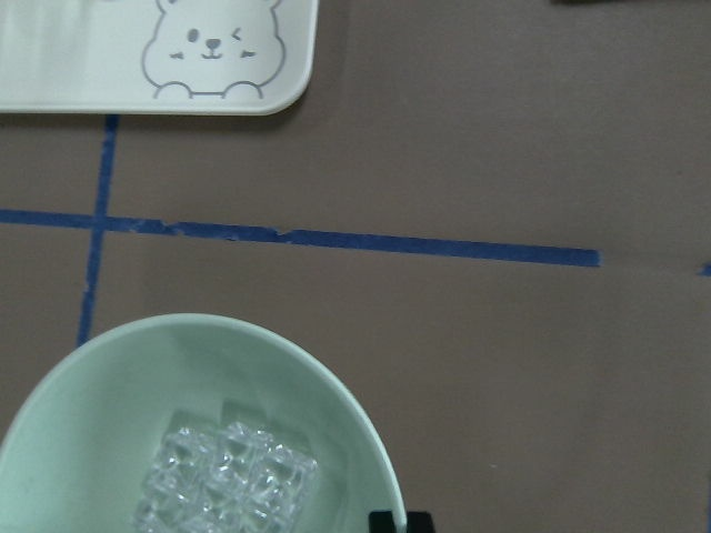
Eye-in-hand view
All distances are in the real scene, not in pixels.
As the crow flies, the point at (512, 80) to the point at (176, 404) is 262 millimetres.
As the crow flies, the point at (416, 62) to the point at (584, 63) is 101 millimetres.
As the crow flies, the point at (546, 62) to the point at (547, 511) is 264 millimetres.
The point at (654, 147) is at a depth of 296 millimetres.
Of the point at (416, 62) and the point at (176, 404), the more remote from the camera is the point at (416, 62).
